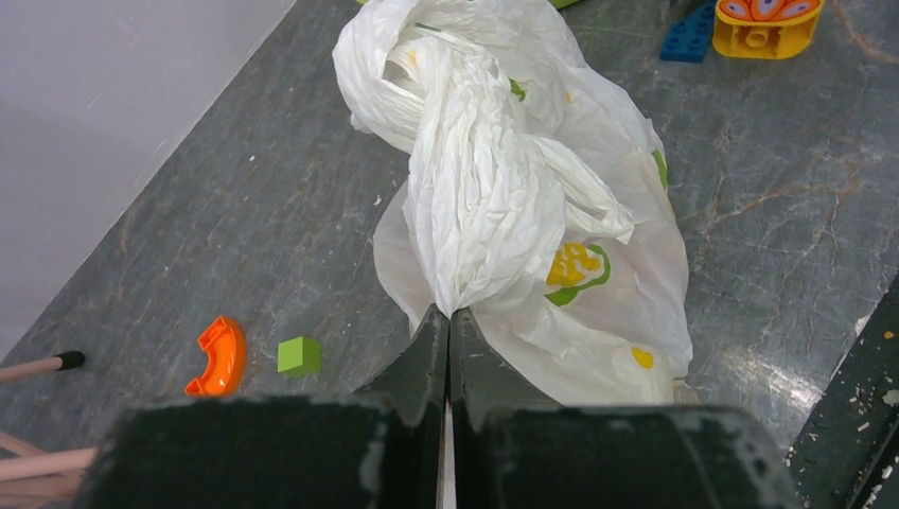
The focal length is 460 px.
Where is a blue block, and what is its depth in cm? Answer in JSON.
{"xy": [688, 39], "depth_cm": 35.7}
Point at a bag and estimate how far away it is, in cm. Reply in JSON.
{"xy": [529, 233], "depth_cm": 13.7}
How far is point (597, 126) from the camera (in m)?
0.243
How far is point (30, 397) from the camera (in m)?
0.522
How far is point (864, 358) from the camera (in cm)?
26.1
